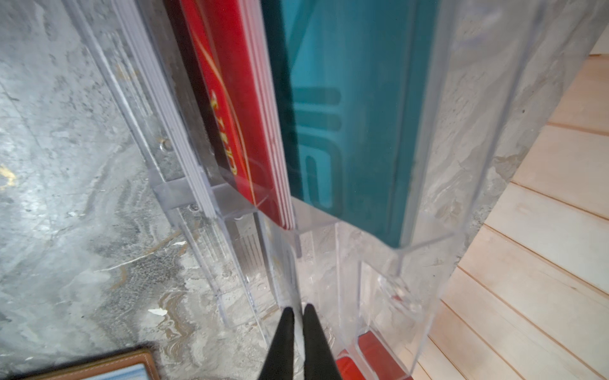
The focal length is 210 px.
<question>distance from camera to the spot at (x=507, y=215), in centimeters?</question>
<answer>~29.2 centimeters</answer>
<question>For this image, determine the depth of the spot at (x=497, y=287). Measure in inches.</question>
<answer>~11.9 inches</answer>
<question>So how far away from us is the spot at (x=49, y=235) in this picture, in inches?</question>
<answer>~4.5 inches</answer>
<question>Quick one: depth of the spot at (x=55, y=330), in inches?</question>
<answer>~5.5 inches</answer>
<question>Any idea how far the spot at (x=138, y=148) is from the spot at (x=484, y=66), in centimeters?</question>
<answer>~24.5 centimeters</answer>
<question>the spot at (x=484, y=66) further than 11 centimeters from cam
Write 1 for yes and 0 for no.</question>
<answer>1</answer>
